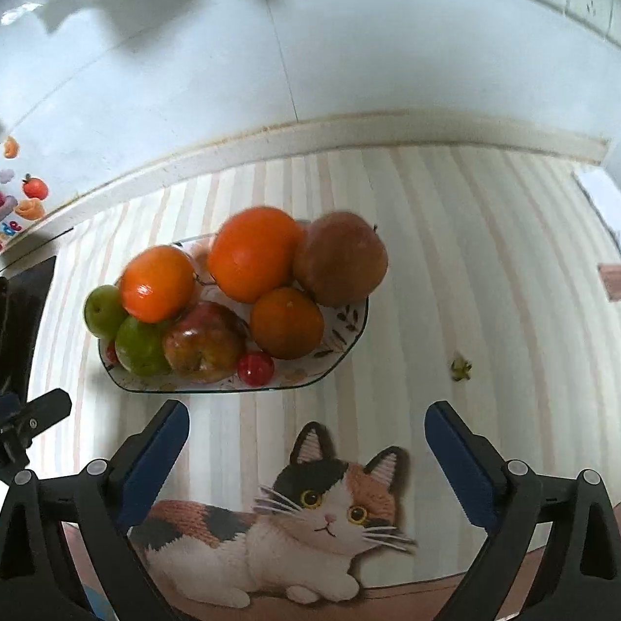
<question>Ignore everything else; how wide is the small tomato? Reply in plain English.</question>
<answer>It measures about 2.7 centimeters.</answer>
<question>Tell me the distance from the viewpoint to the plate. Reply in plain English.</question>
<answer>It's 23.0 centimeters away.</answer>
